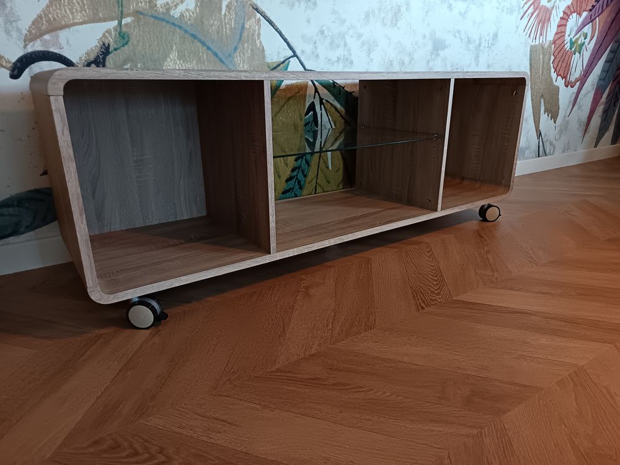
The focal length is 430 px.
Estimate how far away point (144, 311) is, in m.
0.886
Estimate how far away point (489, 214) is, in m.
1.555
